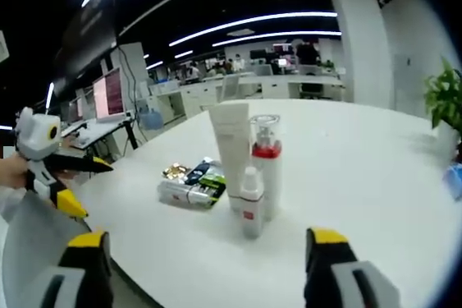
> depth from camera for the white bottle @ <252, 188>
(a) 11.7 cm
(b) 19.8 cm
(b)
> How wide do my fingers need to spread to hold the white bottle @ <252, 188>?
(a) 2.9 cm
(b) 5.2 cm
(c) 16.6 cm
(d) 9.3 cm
(a)
